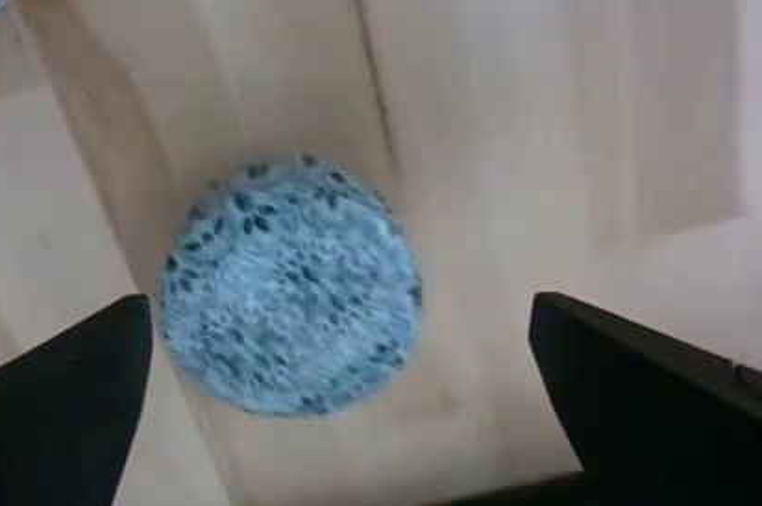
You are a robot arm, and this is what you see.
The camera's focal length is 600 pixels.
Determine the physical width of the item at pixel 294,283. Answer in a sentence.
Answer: That'd be about 6 cm.
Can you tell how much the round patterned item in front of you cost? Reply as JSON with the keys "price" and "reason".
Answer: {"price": null, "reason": "The photo doesn't show what the item cost, so I can't tell."}
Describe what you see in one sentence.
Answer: A round, light blue item with a dark leaf-like pattern sits on a pale wooden surface, with two dark gripper fingers reaching in from the lower left and right.
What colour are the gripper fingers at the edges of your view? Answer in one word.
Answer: Black
